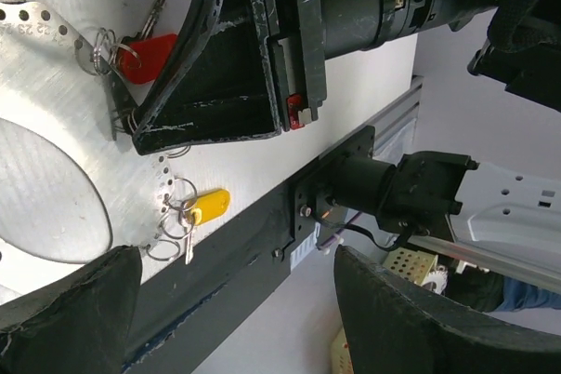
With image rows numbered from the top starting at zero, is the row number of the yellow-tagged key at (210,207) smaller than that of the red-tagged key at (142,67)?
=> No
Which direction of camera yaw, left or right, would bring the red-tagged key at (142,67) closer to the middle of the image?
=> Left
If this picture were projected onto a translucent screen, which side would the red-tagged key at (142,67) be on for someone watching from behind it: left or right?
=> Right
